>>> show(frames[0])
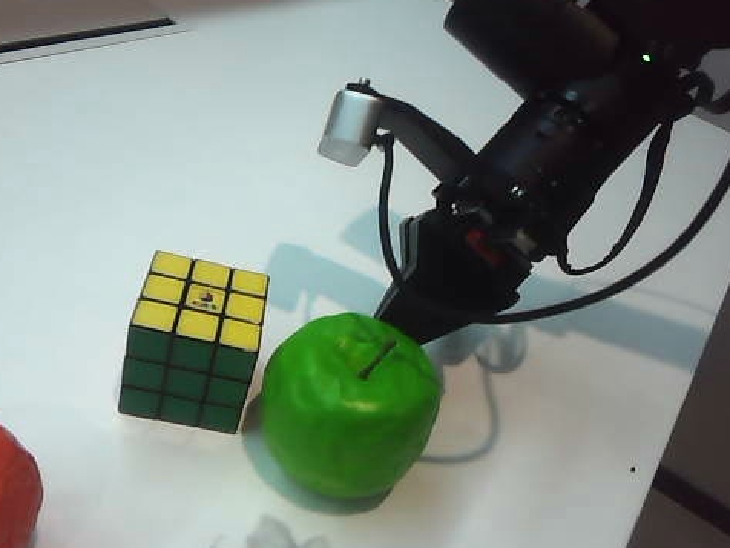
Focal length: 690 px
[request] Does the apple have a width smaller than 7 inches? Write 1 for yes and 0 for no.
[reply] 1
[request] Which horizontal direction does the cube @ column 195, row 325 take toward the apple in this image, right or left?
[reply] Right.
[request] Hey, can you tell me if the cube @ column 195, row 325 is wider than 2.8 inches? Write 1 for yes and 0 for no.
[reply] 0
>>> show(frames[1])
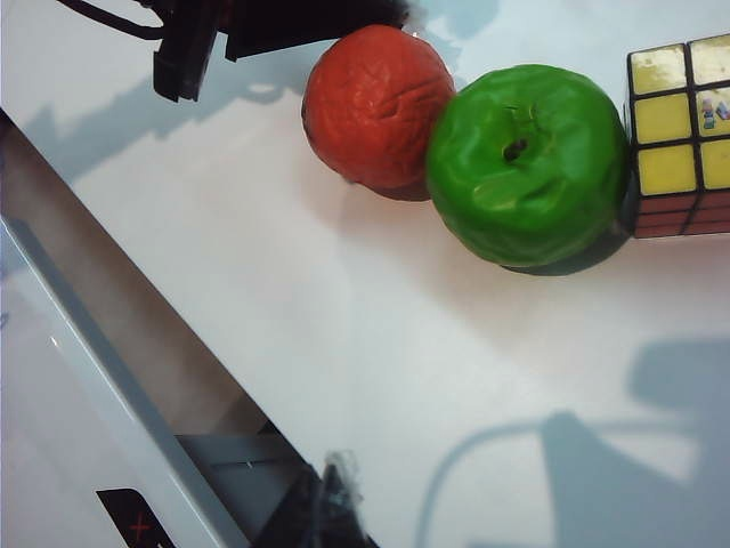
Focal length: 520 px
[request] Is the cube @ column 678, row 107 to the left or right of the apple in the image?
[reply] Right.
